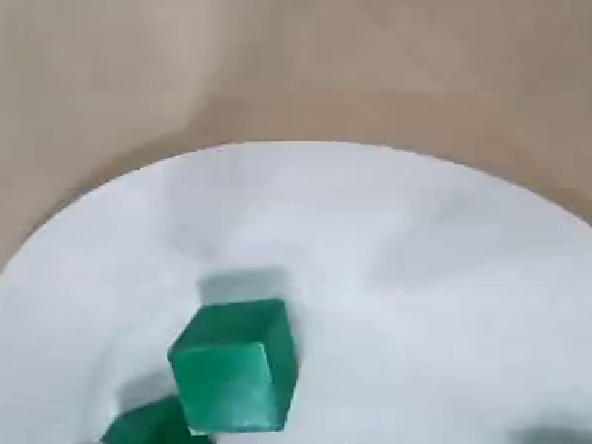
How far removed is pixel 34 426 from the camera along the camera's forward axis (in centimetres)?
14.5

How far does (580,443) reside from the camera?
0.426 feet

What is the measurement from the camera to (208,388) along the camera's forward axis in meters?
0.115

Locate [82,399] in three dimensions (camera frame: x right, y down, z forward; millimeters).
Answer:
(-61, 51, 142)

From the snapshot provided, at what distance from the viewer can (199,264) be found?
125 millimetres

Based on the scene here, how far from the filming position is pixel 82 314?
0.132 metres

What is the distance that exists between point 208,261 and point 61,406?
0.068m

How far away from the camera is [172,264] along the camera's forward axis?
0.125m

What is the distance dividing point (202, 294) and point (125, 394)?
4.2cm

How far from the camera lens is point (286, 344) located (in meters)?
0.124

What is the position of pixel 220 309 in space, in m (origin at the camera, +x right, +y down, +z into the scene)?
(-0.018, 0.021, 0.126)

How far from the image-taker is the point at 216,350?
4.39 inches

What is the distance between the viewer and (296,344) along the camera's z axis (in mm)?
132

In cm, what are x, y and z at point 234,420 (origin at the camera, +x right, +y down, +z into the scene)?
(-1.4, 4.6, 11.7)
